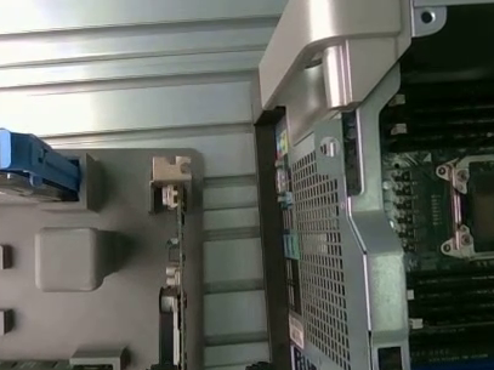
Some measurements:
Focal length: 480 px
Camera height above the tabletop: 36.2 cm
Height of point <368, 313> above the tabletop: 16.8 cm
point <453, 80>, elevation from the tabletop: 2.1 cm
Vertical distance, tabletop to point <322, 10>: 16.5 cm
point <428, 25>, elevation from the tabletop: 16.6 cm
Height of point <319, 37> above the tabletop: 16.4 cm
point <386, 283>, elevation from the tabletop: 16.9 cm
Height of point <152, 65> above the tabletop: 0.0 cm
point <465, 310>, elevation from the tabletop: 1.8 cm
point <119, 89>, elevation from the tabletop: 0.0 cm
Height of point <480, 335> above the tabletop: 1.7 cm
